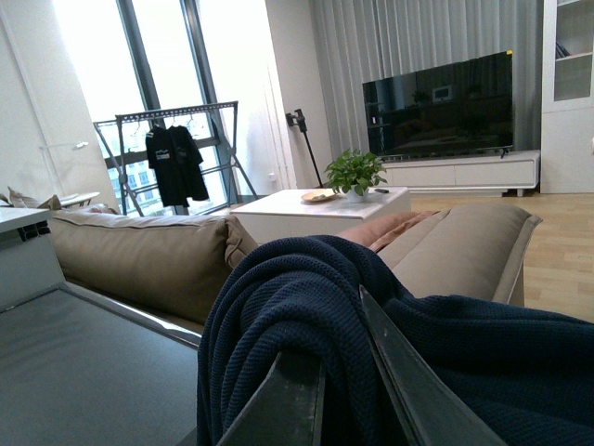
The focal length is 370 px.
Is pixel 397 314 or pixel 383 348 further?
pixel 397 314

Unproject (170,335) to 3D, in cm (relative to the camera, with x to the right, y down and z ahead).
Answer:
(-13.4, 11.3, 39.0)

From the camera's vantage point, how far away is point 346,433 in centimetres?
6.7

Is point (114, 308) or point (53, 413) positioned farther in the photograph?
point (114, 308)

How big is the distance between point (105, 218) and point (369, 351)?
101.6 cm

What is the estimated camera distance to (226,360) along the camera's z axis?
9.3 cm

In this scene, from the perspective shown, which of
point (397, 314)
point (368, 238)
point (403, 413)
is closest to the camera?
point (403, 413)

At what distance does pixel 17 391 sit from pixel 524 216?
1250 millimetres

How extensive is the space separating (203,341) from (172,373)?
10.11 inches

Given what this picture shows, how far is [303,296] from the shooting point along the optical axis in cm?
8.0

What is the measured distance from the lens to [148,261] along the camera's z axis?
73.2 centimetres

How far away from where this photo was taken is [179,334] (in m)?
0.39

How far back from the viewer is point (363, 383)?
0.07 m

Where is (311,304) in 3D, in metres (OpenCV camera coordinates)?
(0.003, 0.015, 0.076)

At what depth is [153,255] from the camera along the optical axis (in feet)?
2.38

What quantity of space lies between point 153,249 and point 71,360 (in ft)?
1.22

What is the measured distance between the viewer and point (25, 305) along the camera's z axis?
55.3 centimetres

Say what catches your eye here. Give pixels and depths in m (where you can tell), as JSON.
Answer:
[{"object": "plant", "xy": [354, 171]}, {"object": "TV", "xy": [436, 102]}, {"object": "beige sofa", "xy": [140, 259], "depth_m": 0.746}, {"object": "clothes rack", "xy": [176, 112]}]
